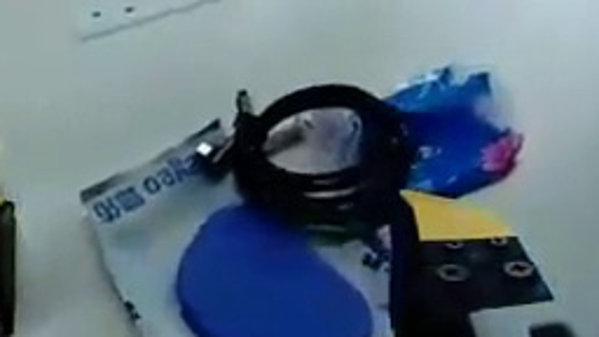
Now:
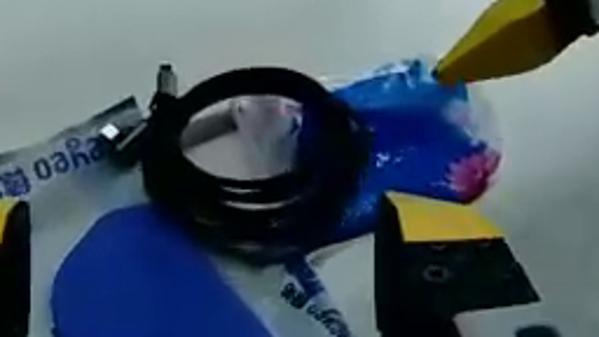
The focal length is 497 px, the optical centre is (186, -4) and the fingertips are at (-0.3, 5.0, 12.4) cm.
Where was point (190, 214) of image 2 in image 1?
[279, 206]
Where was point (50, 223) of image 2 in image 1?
[165, 227]
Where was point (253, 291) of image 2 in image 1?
[341, 261]
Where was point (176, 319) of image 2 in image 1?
[282, 289]
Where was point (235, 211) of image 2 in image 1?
[315, 200]
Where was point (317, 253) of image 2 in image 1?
[383, 229]
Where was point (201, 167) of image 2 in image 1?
[284, 168]
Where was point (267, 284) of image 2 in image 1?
[350, 255]
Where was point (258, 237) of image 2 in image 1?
[336, 219]
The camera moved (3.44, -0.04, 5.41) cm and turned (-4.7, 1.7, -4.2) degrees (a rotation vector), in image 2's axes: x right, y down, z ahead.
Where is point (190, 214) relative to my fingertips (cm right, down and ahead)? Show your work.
Same point in image 1: (279, 206)
Lens distortion: too large to triangulate
Depth ~ 20.4 cm
Right of the camera ~ 0.2 cm
Down from the camera ~ 9.6 cm
From the fingertips = (right, down, depth) - fingertips = (0.2, 9.6, 20.4) - (-0.3, 5.0, 12.4) = (0.5, 4.6, 8.0) cm
Between the fingers? no
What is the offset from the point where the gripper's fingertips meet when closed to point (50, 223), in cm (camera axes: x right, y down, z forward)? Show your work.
Same point in image 1: (165, 227)
Lens distortion: too large to triangulate
Depth ~ 20.6 cm
Right of the camera ~ -6.3 cm
Down from the camera ~ 10.5 cm
From the fingertips = (right, down, depth) - fingertips = (-6.3, 10.5, 20.6) - (-0.3, 5.0, 12.4) = (-6.0, 5.5, 8.2) cm
Between the fingers? no
